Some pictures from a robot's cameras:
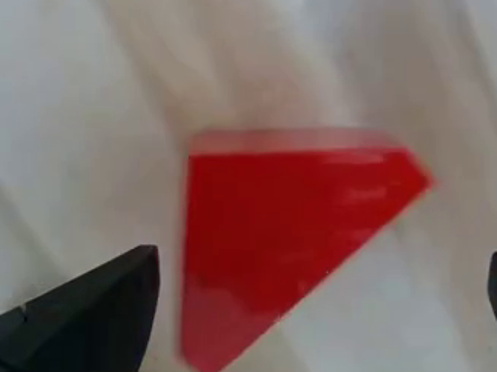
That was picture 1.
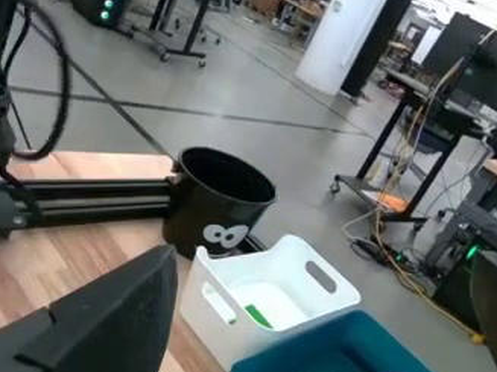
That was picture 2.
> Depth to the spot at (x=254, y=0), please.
6.465 metres
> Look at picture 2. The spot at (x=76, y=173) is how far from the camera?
0.741 metres
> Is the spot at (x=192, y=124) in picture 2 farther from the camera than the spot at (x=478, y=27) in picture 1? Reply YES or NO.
YES
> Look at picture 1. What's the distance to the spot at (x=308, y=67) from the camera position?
0.121 metres
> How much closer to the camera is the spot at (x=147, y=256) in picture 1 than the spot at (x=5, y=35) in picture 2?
0.351 metres
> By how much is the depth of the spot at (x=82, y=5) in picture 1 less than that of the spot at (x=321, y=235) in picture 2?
2.966 metres
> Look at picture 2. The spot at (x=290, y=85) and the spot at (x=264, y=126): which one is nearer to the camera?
The spot at (x=264, y=126)
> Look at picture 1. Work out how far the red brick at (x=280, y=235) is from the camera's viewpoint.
0.103 metres
